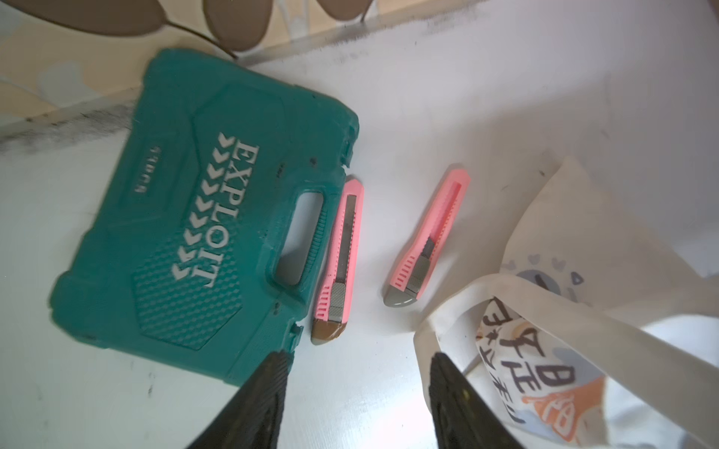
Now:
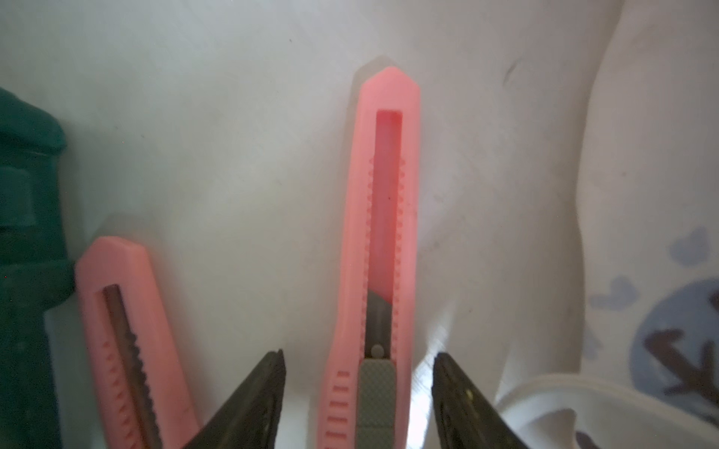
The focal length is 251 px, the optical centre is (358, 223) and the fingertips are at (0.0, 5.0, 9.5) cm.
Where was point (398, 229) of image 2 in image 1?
[446, 221]
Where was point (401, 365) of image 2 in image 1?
[433, 261]
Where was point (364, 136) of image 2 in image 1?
[446, 189]
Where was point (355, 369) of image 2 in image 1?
[416, 257]
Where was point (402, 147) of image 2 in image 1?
[457, 196]
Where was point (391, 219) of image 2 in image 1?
[445, 217]
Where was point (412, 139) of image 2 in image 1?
[462, 193]
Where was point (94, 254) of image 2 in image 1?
[351, 182]
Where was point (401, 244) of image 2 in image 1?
[446, 226]
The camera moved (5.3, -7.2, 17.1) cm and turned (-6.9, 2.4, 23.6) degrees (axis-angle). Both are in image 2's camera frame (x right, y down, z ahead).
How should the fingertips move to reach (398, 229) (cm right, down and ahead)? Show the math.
In image 1: (446, 221)
Lens distortion: small
Corrected for the turn = (446, 221) rotated by (6.9, -2.4, -23.6) degrees = (422, 158)
Disparity in y = 158 - 229 = -71 px
Pixels from centre = 158 - 223 = -65 px
Depth = (focal length * move down - pixels from centre * move ahead) / disparity = (251 * (-7.2) - (-65) * 17.1) / (-71) = (-1807.2 - (-1111.5)) / (-71) = -695.7 / (-71) = 9.8 cm
Right of the camera = (x - centre x) * depth / focal length = (398 - 358) * 9.8 / 251 = 1.6 cm
Down from the camera = (y - centre y) * depth / focal length = (229 - 223) * 9.8 / 251 = 0.2 cm
Offset = (right, down, depth) - fingertips = (1.6, 0.2, 9.8) - (0.0, 5.0, 9.5) = (1.6, -4.8, 0.3) cm
Between the fingers? no
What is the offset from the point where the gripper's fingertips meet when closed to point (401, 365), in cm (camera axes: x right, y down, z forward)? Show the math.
In image 1: (433, 261)
Lens distortion: small
Corrected for the turn = (433, 261) rotated by (6.9, -2.4, -23.6) degrees = (424, 201)
Disparity in y = 201 - 365 = -164 px
Pixels from centre = 201 - 223 = -22 px
Depth = (focal length * move down - pixels from centre * move ahead) / disparity = (251 * (-7.2) - (-22) * 17.1) / (-164) = (-1807.2 - (-376.2)) / (-164) = -1431 / (-164) = 8.7 cm
Right of the camera ~ 1.5 cm
Down from the camera ~ 4.6 cm
Offset = (right, down, depth) - fingertips = (1.5, 4.6, 8.7) - (0.0, 5.0, 9.5) = (1.5, -0.4, -0.8) cm
Between the fingers? yes
